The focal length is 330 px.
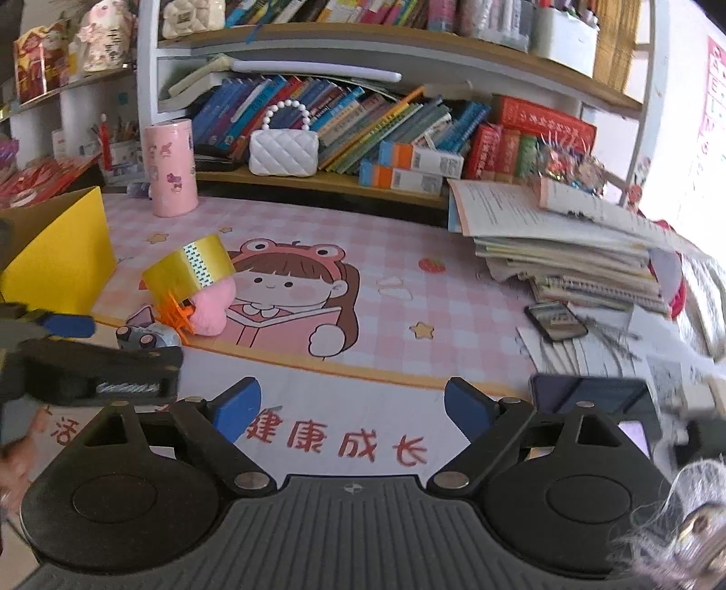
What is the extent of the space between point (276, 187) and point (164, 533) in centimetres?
62.0

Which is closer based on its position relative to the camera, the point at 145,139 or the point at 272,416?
the point at 272,416

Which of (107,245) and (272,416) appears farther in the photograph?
(107,245)

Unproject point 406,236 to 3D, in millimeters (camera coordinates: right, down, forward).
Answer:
(86, -99, 508)

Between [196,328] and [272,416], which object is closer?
[272,416]

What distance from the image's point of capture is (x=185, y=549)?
0.113 ft

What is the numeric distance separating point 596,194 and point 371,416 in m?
0.592

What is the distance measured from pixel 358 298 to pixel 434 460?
0.199 m

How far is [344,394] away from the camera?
264mm

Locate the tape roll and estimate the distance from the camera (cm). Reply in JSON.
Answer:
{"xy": [191, 270], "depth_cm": 27.2}

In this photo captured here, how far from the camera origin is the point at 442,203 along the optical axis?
55.1 cm

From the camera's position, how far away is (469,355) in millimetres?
311

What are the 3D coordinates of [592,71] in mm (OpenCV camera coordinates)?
(395, -375, 347)

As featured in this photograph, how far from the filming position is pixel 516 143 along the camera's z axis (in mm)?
562

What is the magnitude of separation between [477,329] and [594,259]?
0.186m

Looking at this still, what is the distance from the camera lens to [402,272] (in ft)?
1.390

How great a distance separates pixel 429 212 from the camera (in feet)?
1.904

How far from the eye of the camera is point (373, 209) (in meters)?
0.593

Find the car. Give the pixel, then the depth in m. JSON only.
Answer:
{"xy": [145, 338], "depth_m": 0.232}
